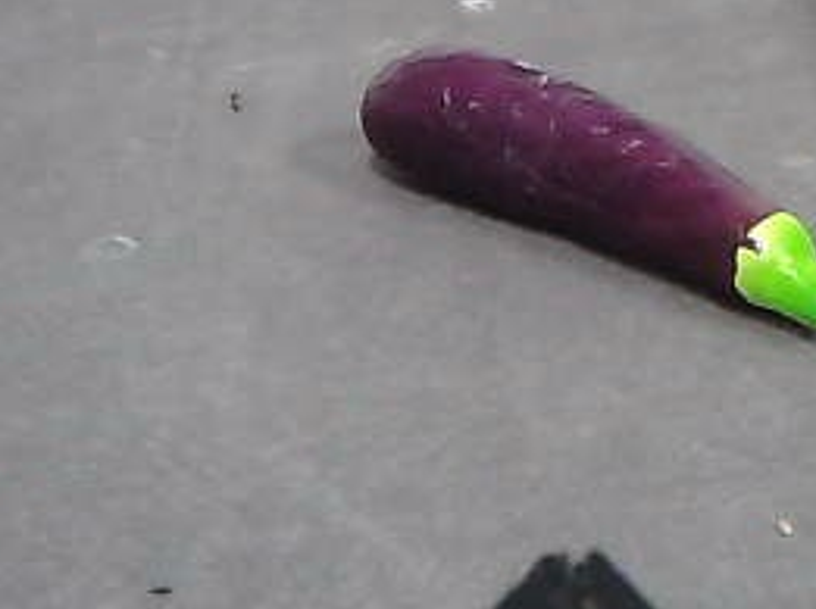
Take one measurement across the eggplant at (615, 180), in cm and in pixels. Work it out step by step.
Physical span ≈ 3.8 cm
Opposite edges: (591, 246), (638, 117)
Span in the image = √((638 - 591)² + (246 - 117)²) = 137 px
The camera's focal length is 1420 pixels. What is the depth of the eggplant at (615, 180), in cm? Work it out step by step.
Depth = focal length · physical span / span in the image = 1420 · 3.8 / 137 = 39.4 cm
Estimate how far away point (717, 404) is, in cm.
34.3
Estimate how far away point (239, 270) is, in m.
0.399
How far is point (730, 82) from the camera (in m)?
0.496
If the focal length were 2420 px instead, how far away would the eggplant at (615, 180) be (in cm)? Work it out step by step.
Depth = focal length · physical span / span in the image = 2420 · 3.8 / 137 = 67.1 cm
